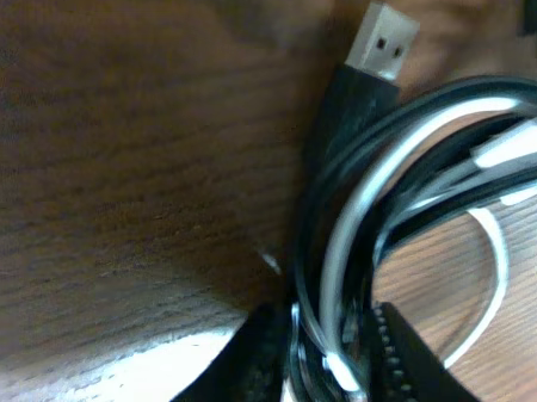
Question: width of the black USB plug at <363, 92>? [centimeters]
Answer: It's about 1.5 centimeters across.

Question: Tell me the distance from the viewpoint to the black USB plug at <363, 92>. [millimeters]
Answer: Estimated at 86 millimeters.

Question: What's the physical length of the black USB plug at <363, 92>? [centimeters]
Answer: Roughly 3.5 centimeters.

